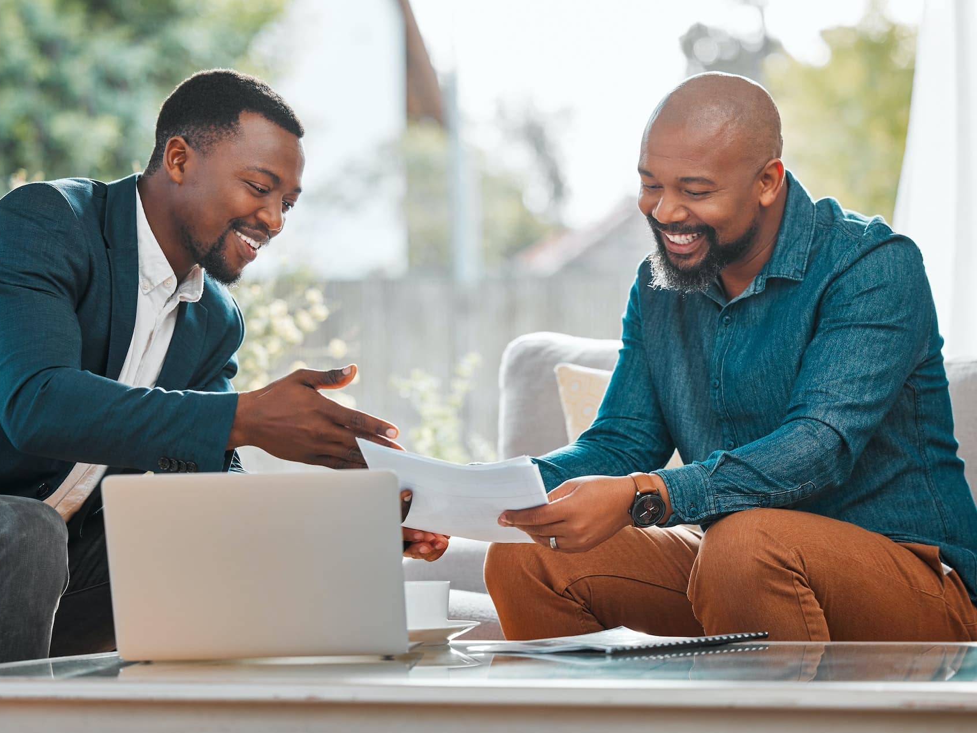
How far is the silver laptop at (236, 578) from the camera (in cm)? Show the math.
Edges: (109, 569), (402, 561)
Physical size ≈ 35.3 cm
Apparent size = √((402 − 109)² + (569 − 561)²) = 293 px
Focal length ≈ 2920 px
Distance from the camera = focal length × physical size ÷ apparent size = 2920 × 35.3 ÷ 293 = 351.8 cm
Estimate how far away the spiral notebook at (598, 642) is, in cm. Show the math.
Edges: (486, 642), (760, 640)
Physical size ≈ 34.1 cm
Apparent size = √((760 − 486)² + (642 − 640)²) = 274 px
Distance from the camera = focal length × physical size ÷ apparent size = 2920 × 34.1 ÷ 274 = 363.4 cm
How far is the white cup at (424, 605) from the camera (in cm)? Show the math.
Edges: (427, 581), (427, 628)
Physical size ≈ 6.1 cm
Apparent size = 628 − 581 = 47 px
Distance from the camera = focal length × physical size ÷ apparent size = 2920 × 6.1 ÷ 47 = 379.0 cm
